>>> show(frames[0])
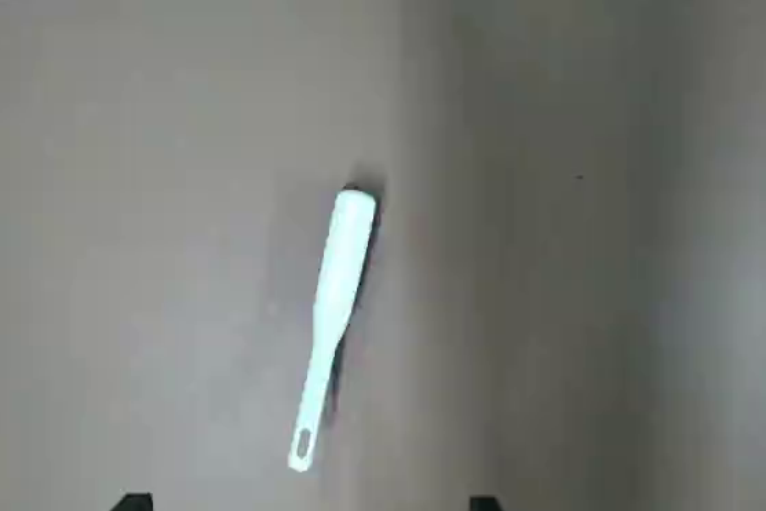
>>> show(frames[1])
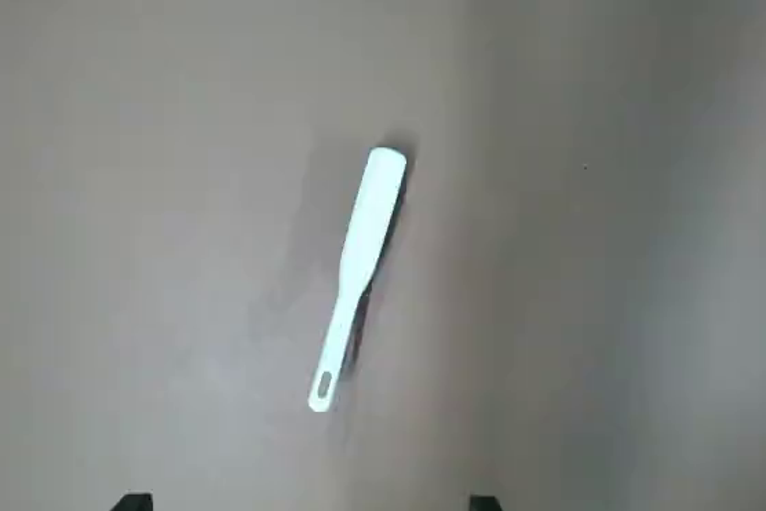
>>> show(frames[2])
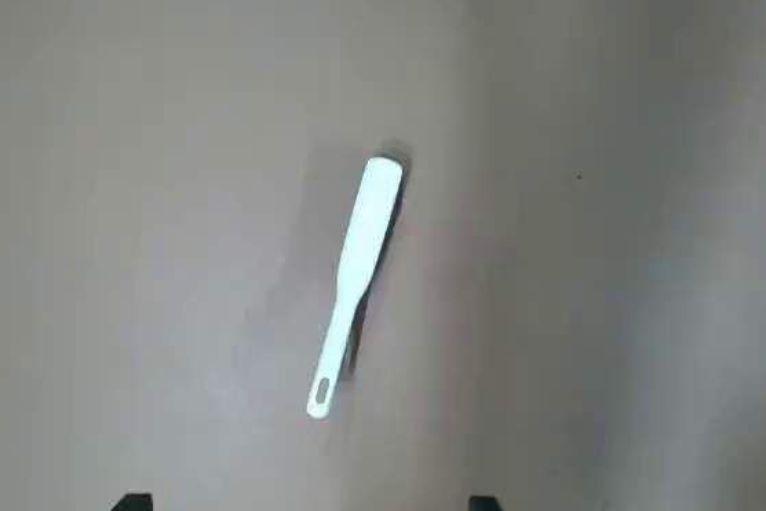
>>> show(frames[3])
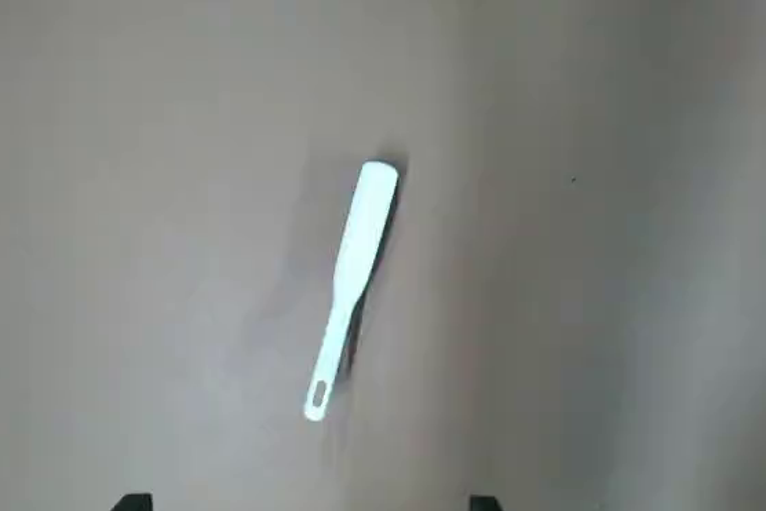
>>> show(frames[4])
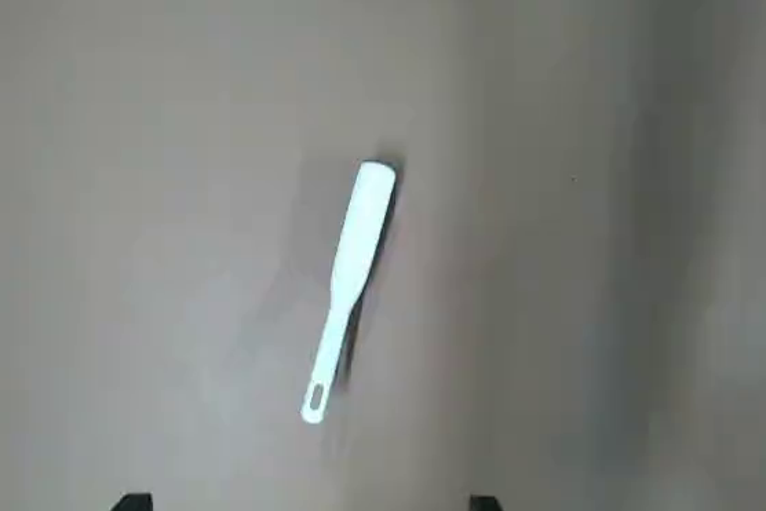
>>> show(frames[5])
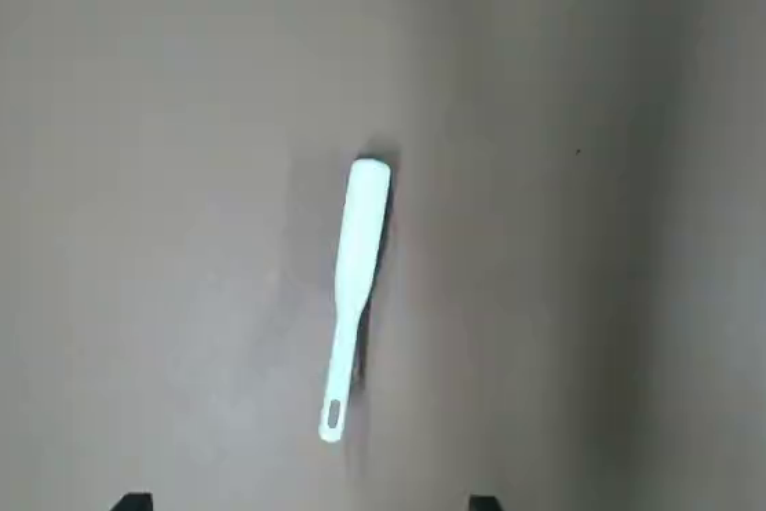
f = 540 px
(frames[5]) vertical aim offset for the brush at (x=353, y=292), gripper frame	1.6 inches up
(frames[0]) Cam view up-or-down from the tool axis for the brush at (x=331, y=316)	up
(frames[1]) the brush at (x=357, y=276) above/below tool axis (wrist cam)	2.2 inches up
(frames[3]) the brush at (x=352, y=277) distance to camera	22.6 inches
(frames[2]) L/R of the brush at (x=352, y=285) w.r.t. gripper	right
